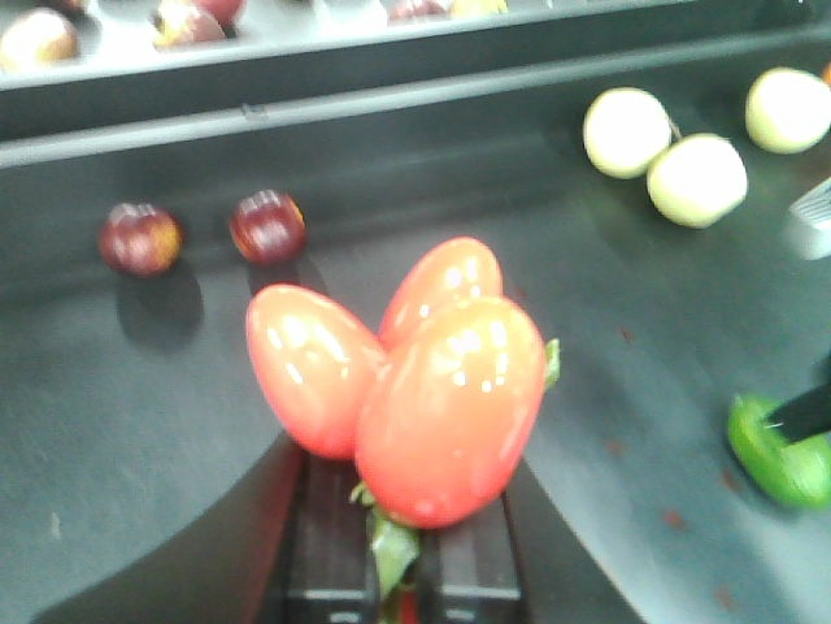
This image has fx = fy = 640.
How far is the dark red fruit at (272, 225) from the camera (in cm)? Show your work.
Actual size ≈ 6.2 cm
Endpoints: (235, 244), (300, 212)
Size in pixels = sqrt((300 - 235)^2 + (244 - 212)^2) = 72 px
Distance = focal length * actual size / size in pixels = 640 * 6.2 / 72 = 55.1 cm
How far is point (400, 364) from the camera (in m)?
0.087
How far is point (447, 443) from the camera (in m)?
0.080
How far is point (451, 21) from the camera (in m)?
0.722
